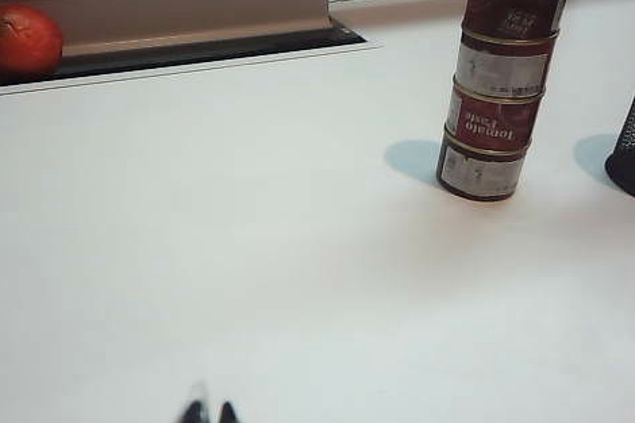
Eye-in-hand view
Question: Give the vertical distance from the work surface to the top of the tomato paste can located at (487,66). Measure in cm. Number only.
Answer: 10.2

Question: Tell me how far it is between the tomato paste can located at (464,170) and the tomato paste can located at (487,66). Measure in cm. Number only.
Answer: 7.0

